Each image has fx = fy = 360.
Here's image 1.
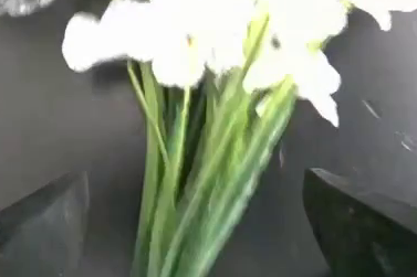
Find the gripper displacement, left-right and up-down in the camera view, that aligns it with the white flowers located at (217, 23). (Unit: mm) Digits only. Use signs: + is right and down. [6, -44]
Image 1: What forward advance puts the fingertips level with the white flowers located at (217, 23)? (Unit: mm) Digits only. 36
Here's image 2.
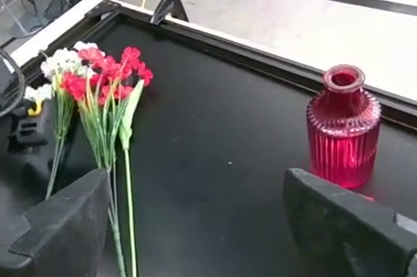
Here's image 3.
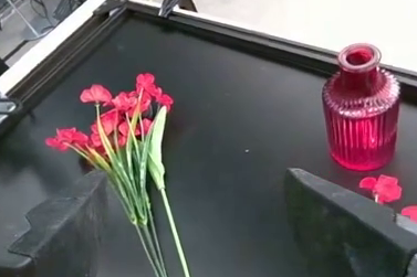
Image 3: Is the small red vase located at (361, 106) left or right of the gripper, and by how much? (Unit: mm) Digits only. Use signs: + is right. 144
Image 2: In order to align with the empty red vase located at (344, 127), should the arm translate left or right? right
